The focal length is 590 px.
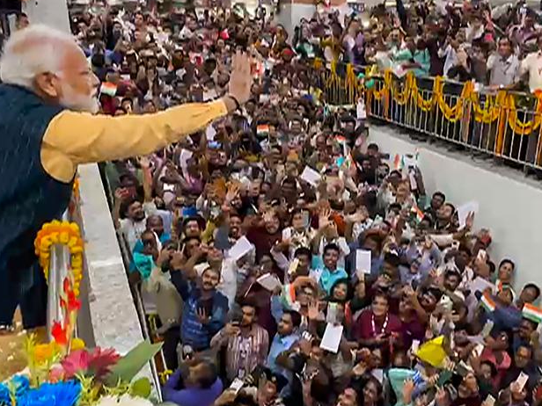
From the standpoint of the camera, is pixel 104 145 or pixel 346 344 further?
pixel 346 344

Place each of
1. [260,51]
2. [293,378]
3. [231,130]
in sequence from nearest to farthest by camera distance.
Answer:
[293,378]
[231,130]
[260,51]

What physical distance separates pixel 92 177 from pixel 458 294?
2.77 metres

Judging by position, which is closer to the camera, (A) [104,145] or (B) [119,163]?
(A) [104,145]

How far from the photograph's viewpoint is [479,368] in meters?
3.76

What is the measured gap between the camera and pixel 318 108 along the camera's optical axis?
8683mm

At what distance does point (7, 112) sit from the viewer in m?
1.47

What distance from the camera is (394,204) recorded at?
5809mm

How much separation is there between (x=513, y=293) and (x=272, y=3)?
41.4 ft

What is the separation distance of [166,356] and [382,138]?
5151 mm

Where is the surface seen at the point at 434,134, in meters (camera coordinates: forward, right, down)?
(7.35, 2.09, -0.87)

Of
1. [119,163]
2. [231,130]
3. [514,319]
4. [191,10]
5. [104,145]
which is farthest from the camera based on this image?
[191,10]

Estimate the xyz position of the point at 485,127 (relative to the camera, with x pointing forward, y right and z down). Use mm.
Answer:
(6326, 2387, -840)

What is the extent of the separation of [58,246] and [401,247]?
391 cm

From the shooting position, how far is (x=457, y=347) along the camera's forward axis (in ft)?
12.6

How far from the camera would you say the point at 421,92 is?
7426mm

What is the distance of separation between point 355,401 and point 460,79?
184 inches

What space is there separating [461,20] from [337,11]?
12.5 feet

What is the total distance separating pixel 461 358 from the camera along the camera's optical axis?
12.4 ft

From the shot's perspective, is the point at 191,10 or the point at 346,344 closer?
the point at 346,344

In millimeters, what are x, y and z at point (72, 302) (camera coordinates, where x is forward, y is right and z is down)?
(1320, -417, 214)

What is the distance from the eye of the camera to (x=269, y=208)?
4823 millimetres

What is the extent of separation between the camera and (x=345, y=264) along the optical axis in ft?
15.1
